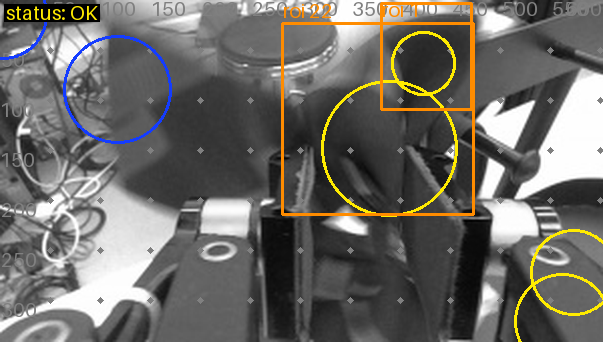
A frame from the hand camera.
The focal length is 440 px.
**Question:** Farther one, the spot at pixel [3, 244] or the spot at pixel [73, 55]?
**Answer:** spot at pixel [73, 55]

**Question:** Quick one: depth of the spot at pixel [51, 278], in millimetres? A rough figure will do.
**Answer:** 1118

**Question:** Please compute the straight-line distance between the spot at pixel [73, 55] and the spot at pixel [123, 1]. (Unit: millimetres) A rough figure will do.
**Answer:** 690

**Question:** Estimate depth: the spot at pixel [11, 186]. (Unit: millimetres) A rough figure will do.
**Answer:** 1242

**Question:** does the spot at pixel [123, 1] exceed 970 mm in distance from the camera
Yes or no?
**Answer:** yes

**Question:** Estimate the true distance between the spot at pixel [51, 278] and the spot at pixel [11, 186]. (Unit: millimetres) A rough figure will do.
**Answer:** 318

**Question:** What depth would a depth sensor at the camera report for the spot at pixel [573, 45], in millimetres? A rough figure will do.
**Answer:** 154

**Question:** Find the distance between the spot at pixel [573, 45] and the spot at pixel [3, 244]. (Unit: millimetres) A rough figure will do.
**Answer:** 1383

